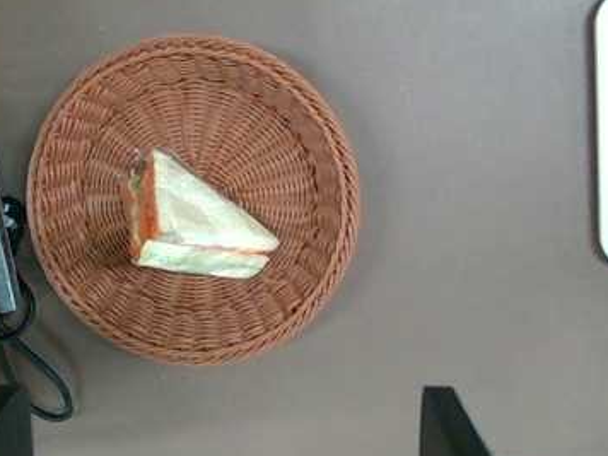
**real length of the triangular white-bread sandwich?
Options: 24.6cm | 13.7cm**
13.7cm

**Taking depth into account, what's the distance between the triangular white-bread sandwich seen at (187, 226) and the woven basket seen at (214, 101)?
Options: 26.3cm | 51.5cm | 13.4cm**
13.4cm

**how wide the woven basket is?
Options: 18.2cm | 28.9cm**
28.9cm

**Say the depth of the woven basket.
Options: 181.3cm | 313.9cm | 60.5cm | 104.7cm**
60.5cm

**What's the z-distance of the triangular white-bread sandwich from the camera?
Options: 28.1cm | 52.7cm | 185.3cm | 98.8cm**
52.7cm

